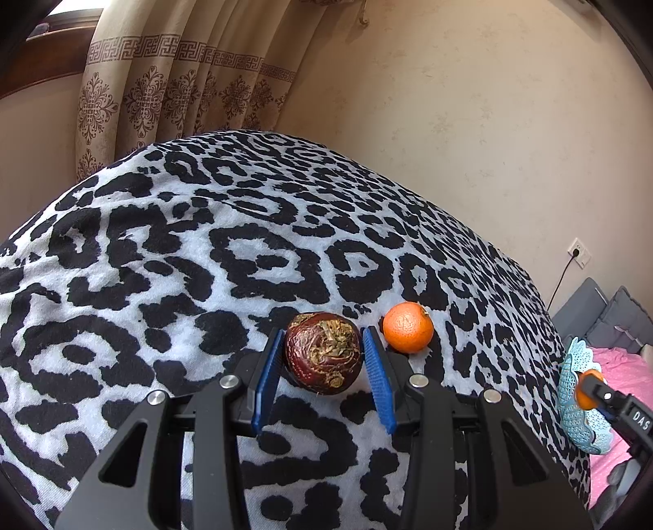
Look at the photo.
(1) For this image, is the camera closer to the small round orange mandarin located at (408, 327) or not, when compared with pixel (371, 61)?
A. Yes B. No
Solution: A
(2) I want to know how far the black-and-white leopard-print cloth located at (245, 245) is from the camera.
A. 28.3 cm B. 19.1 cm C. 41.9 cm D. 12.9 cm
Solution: B
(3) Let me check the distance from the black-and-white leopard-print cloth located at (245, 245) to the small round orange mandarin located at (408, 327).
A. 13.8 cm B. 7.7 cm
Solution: A
